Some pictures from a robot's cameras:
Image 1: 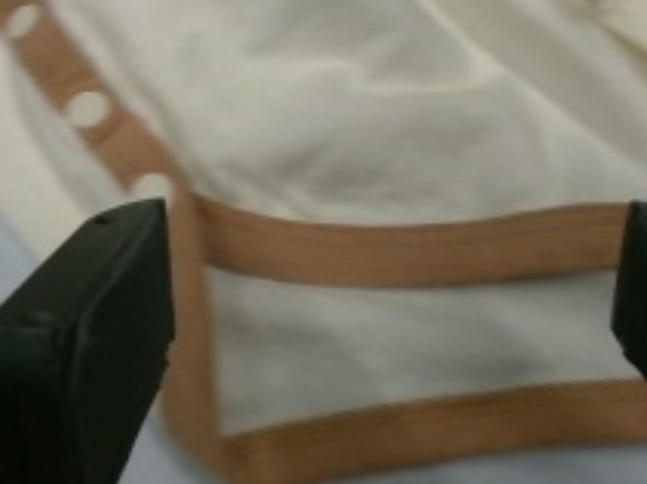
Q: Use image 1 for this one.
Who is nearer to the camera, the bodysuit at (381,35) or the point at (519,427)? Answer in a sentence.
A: Measured from the camera, the closer of the bodysuit at (381,35) and the point at (519,427) is the point at (519,427).
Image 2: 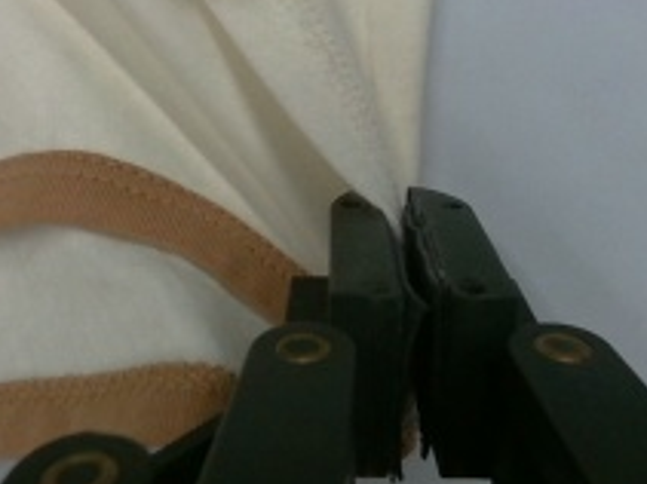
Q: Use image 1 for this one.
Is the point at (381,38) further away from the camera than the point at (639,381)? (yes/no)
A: yes
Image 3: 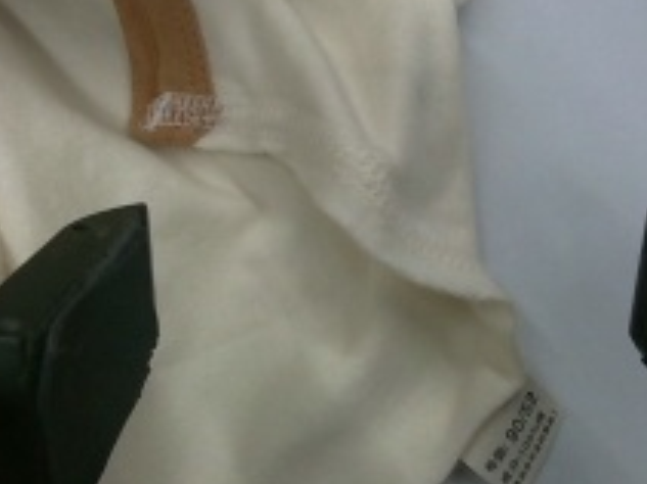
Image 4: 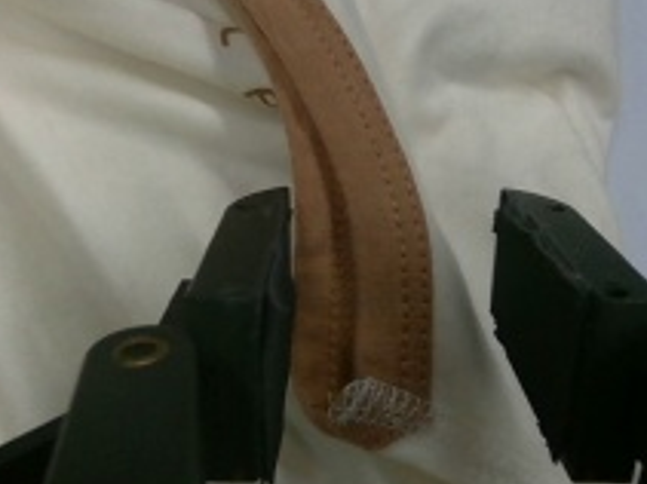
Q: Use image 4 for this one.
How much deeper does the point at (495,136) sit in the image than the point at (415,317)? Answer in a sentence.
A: The extra depth of the point at (495,136) over the point at (415,317) is 0.035 m.
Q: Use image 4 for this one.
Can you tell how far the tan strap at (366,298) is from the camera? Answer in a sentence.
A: From where the picture was taken, the tan strap at (366,298) is about 0.099 m away.
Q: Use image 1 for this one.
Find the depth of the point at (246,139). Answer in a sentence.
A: In camera coordinates, the point at (246,139) has a depth of 0.145 m.
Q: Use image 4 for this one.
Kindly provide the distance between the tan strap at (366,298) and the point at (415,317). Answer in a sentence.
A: A string stretched from the tan strap at (366,298) to the point at (415,317) would measure 0.008 m.
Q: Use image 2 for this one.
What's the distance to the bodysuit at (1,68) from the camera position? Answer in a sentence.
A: The z-distance from the camera to the bodysuit at (1,68) is 0.109 m.
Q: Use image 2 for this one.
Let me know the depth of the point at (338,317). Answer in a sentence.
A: Relative to the camera, the point at (338,317) sits at a depth of 0.078 m.
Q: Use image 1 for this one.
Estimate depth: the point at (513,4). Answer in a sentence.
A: Measured from the camera, the point at (513,4) is 0.152 m away.
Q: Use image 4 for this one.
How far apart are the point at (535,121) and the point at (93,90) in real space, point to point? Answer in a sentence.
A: The point at (93,90) lies at a distance from the point at (535,121) of about 0.088 m.
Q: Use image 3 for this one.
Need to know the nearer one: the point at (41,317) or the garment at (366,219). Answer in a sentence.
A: Of the point at (41,317) and the garment at (366,219), the shallower in depth is the point at (41,317).
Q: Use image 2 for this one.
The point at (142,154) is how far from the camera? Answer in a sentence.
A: Along the camera's viewing axis, the point at (142,154) is 0.110 m out.
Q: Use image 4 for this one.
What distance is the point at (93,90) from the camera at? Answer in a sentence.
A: Judging by eye, the point at (93,90) is 0.116 m from the camera.
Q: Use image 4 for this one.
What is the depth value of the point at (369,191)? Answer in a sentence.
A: In camera coordinates, the point at (369,191) has a depth of 0.101 m.
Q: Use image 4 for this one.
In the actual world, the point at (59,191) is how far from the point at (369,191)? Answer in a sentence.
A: The actual distance between the point at (59,191) and the point at (369,191) is close to 0.050 m.
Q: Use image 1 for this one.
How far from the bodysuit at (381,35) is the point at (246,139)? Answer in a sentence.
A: Going straight from the point at (246,139) to the bodysuit at (381,35) covers 0.038 m.
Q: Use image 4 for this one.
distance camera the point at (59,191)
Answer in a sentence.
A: Relative to the camera, the point at (59,191) sits at a depth of 0.108 m.
